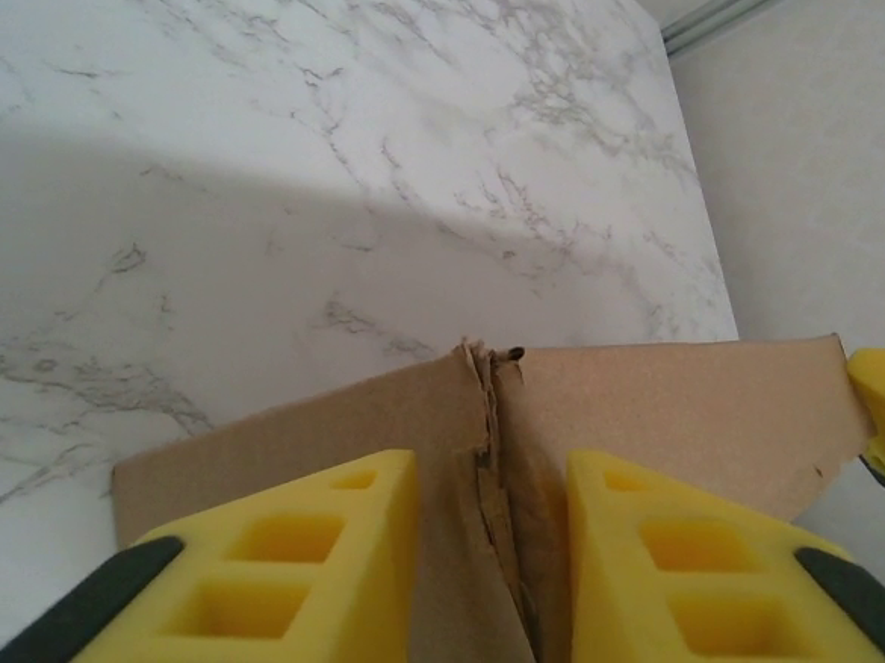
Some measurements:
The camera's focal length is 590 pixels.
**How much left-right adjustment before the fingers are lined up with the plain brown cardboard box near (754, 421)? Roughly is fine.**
That's 8cm to the right.

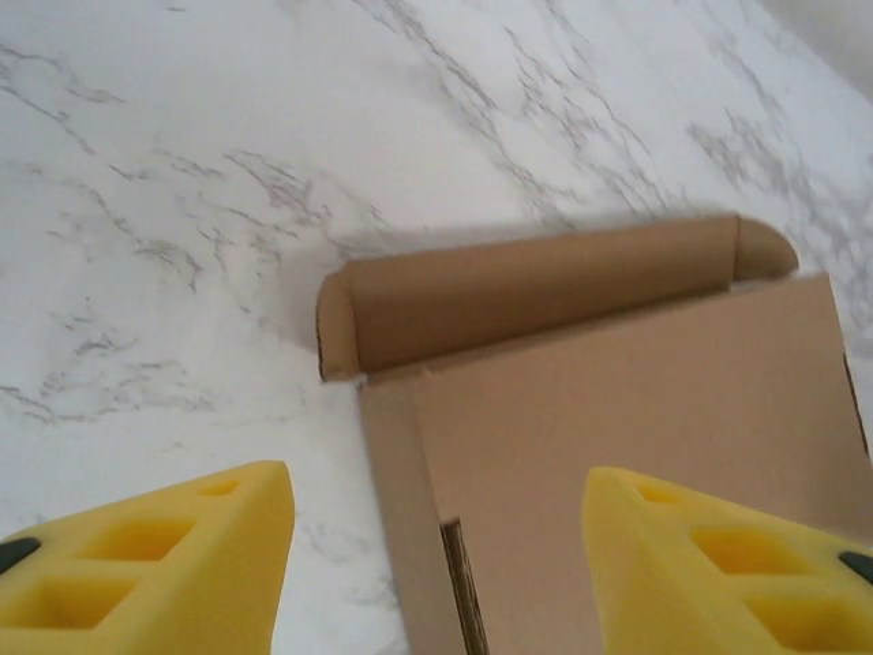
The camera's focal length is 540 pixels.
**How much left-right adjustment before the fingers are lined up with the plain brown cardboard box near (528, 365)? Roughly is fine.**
That's 3cm to the right.

